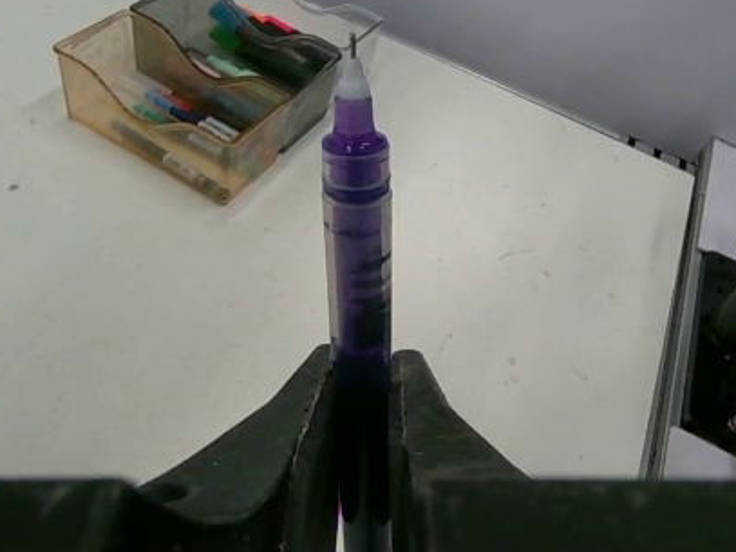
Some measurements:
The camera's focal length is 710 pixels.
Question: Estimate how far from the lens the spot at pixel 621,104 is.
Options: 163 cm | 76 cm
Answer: 76 cm

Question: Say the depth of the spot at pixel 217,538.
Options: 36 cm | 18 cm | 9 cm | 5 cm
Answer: 5 cm

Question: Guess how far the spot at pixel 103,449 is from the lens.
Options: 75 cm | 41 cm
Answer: 41 cm

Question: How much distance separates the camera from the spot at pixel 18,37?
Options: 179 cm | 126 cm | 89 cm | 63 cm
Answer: 63 cm

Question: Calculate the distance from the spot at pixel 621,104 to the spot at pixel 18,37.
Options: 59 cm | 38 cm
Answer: 59 cm

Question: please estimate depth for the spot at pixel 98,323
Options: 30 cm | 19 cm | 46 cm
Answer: 46 cm

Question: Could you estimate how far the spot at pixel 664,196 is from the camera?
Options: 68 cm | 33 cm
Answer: 68 cm

